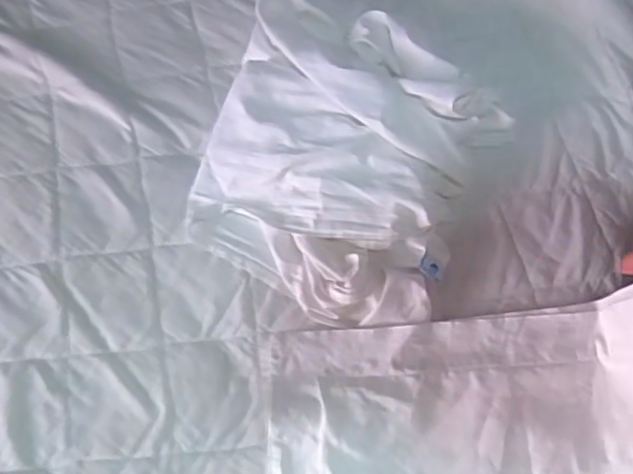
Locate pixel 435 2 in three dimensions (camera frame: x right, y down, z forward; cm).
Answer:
(14.8, -29.0, 74.0)

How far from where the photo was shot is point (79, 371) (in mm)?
652

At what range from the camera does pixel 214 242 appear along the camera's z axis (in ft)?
2.217

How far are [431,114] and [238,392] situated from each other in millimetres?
347

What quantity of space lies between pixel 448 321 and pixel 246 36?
41.6cm

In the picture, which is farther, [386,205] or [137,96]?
[137,96]

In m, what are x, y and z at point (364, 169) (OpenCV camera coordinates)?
(0.052, -0.072, 0.640)

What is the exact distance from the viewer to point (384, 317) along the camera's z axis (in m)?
0.620

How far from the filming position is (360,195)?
627 millimetres

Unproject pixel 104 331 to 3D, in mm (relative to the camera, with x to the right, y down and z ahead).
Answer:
(-215, 95, 660)

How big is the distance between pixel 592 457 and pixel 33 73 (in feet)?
2.439

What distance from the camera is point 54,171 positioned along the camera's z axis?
0.722 meters

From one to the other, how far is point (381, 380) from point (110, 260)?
314 mm

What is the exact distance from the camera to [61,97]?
2.455 feet

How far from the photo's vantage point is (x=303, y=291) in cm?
63.9

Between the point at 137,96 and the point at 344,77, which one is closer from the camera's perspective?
the point at 344,77

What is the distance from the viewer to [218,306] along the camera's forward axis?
66.6 centimetres

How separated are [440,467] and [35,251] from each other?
47.5 cm

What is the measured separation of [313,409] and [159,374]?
16.3 cm

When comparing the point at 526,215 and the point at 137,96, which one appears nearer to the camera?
the point at 526,215

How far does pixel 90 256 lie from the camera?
68.4 centimetres
